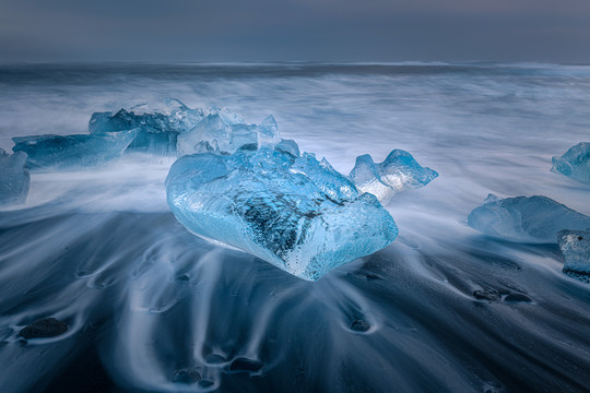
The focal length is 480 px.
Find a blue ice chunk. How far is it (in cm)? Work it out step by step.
Pixel: (278, 209)
Opposite edges: (166, 180), (393, 237)
Span in pixels = √((393 − 166)² + (237 − 180)²) = 234 px
Real span ≈ 85.0 cm
Depth = focal length × real span / span in pixels = 480 × 85.0 / 234 = 174.4 cm
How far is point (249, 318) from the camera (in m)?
1.49
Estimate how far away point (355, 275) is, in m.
1.75
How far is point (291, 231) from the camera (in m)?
1.55
